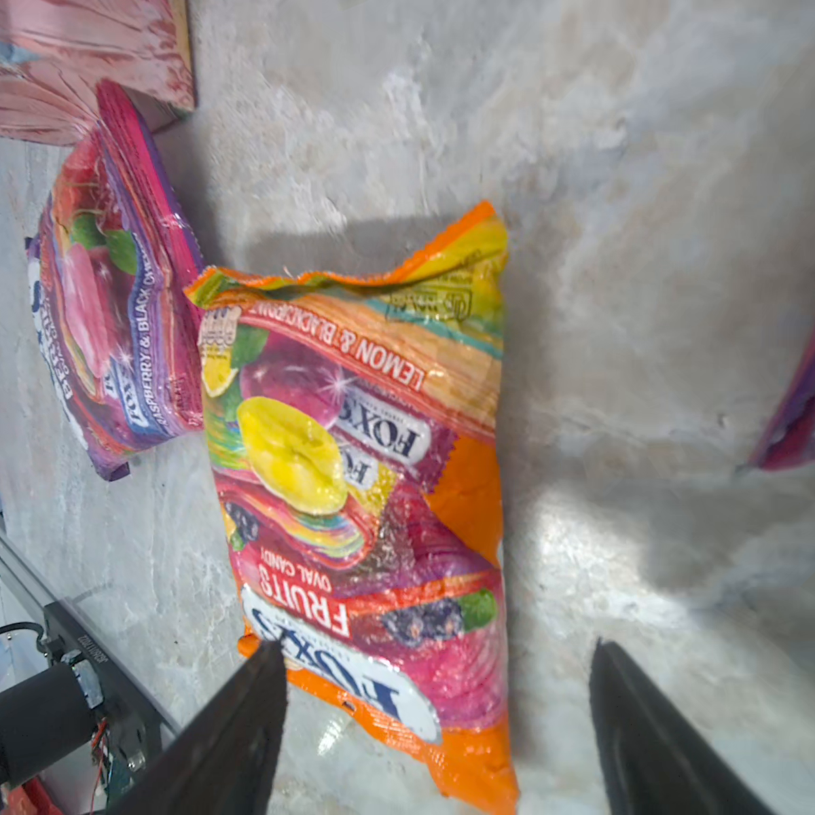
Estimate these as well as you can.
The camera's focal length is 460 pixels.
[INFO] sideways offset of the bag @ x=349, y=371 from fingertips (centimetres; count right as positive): -2.1
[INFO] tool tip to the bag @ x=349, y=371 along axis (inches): 1.7
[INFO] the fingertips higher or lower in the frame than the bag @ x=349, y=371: lower
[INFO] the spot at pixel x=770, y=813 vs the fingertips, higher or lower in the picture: lower
